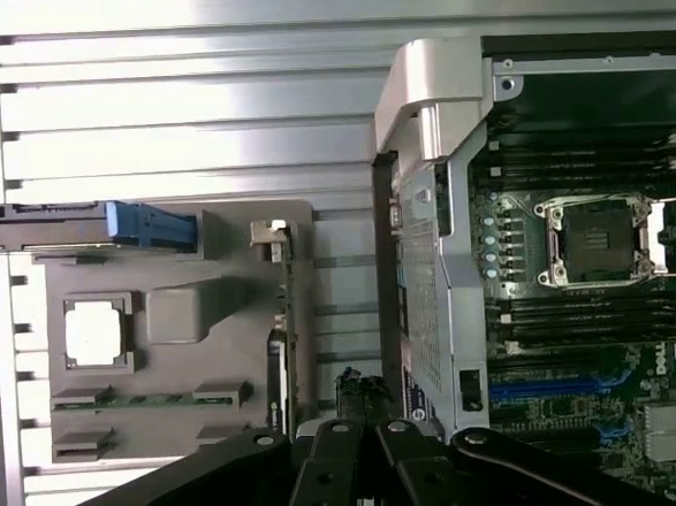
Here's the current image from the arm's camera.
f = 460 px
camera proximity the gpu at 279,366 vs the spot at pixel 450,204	spot at pixel 450,204
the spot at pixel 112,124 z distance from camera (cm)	37.8
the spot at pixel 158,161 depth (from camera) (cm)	37.9
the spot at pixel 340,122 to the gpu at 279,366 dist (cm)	20.7
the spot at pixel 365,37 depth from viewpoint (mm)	382
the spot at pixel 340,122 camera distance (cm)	38.2
